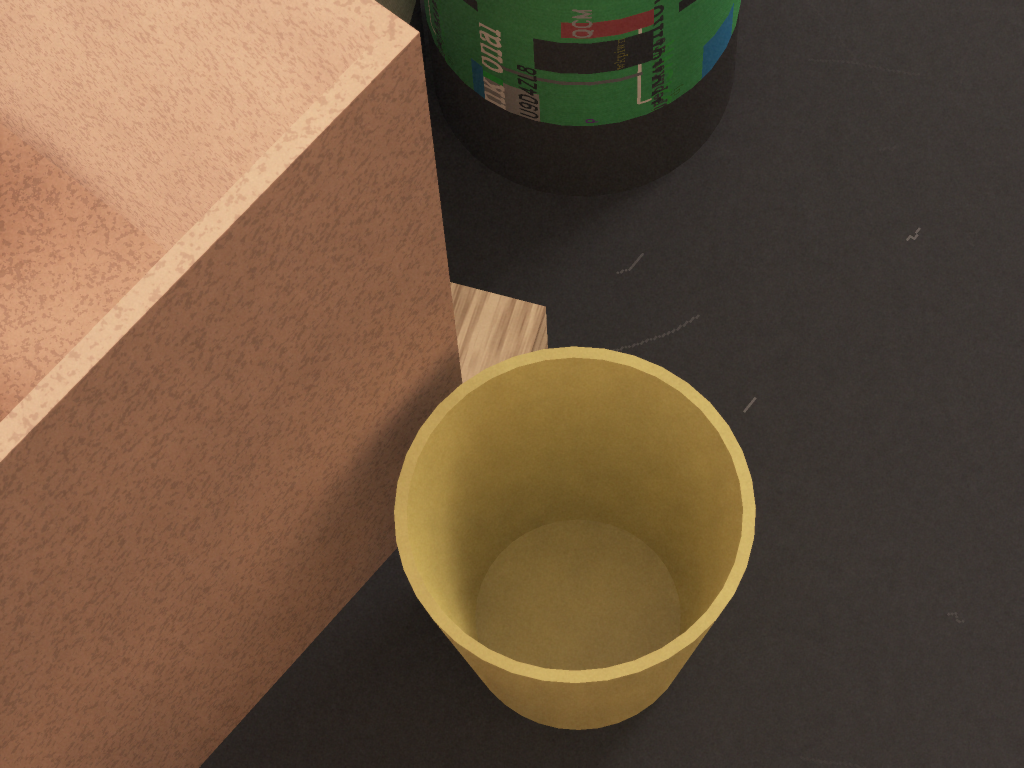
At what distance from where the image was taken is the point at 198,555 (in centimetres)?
59.5

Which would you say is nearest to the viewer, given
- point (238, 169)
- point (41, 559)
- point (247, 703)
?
point (41, 559)

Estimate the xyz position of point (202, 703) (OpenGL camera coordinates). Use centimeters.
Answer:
(-7.7, -7.9, -65.9)

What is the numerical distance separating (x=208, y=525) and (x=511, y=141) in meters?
0.188

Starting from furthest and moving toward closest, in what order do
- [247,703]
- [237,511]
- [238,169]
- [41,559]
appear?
[247,703], [238,169], [237,511], [41,559]

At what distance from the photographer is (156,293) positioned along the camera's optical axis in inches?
19.60

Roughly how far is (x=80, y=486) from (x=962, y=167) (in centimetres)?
32.6

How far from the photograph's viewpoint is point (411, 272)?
23.44 inches

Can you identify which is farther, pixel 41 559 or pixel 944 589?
pixel 944 589

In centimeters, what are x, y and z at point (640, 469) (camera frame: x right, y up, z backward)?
(3.3, -2.2, -67.9)

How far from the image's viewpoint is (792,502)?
28.04 inches

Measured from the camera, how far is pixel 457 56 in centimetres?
71.4

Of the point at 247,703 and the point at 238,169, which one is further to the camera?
the point at 247,703

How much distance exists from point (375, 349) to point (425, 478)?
4.9 cm

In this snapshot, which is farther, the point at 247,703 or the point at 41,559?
the point at 247,703

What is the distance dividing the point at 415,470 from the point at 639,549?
0.092 meters

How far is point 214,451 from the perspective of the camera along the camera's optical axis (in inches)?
22.25

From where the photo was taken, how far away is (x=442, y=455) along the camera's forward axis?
2.129 ft

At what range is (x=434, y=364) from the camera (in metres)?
0.646

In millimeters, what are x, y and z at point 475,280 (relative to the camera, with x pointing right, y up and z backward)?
(-10, 29, -743)

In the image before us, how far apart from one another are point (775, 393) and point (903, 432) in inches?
1.43

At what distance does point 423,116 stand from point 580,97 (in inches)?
6.36

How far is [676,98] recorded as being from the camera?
71.9 cm
